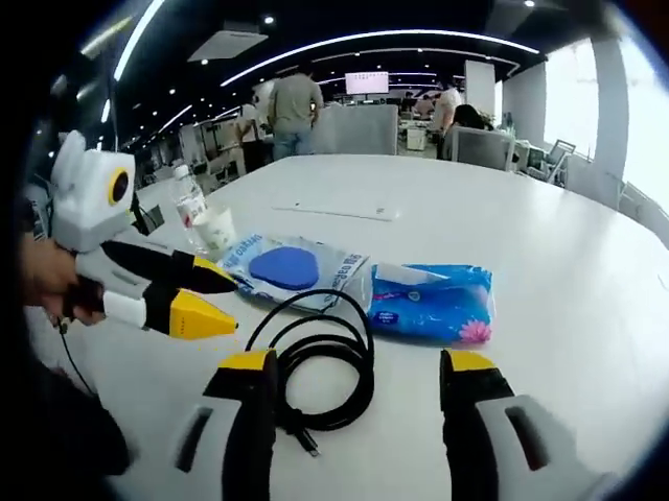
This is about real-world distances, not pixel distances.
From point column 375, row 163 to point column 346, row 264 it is 665 mm.
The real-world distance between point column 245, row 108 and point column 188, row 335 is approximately 3632 mm.
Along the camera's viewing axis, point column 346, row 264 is 290 mm out.
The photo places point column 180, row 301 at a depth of 106 mm.
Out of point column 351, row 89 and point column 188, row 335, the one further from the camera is point column 351, row 89.
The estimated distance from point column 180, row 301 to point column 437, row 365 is 223 mm.
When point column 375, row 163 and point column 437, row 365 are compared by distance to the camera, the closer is point column 437, row 365.
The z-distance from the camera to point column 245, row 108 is 2493 mm.
